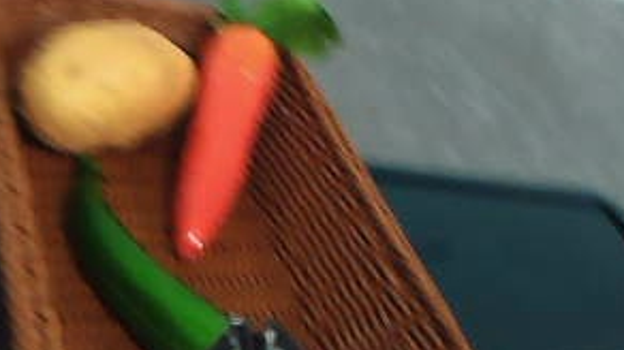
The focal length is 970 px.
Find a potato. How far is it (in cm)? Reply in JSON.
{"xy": [105, 82], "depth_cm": 45.6}
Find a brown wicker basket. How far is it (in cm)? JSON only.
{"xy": [381, 289], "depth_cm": 44.3}
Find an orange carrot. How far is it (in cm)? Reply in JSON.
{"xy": [221, 133], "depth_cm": 47.7}
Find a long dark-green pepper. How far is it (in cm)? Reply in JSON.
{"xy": [137, 278], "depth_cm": 40.3}
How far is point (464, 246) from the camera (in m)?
0.582
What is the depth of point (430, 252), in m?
0.563
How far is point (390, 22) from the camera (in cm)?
79.2
